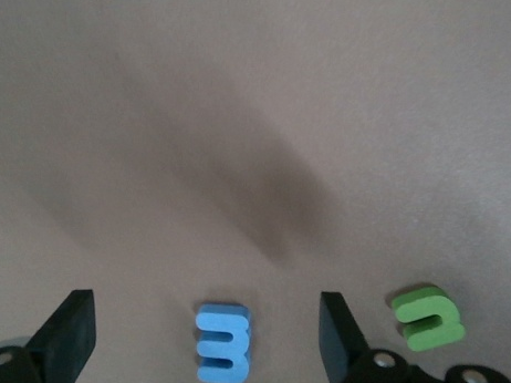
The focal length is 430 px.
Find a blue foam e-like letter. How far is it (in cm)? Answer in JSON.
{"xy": [225, 342], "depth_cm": 19.1}
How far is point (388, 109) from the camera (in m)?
0.171
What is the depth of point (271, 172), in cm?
18.2
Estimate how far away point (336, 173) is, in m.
0.179
